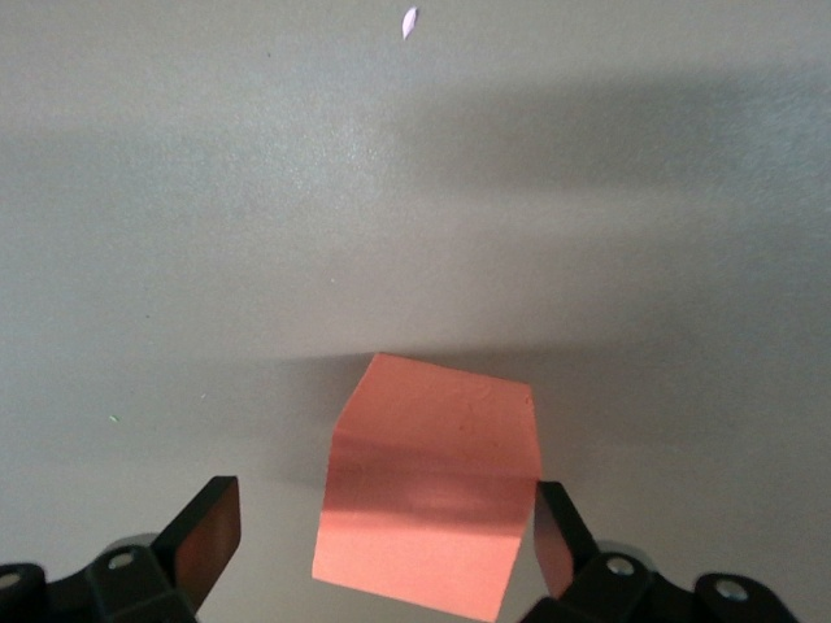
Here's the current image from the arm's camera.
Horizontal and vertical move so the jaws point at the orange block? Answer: Right 0.6 in, up 0.7 in.
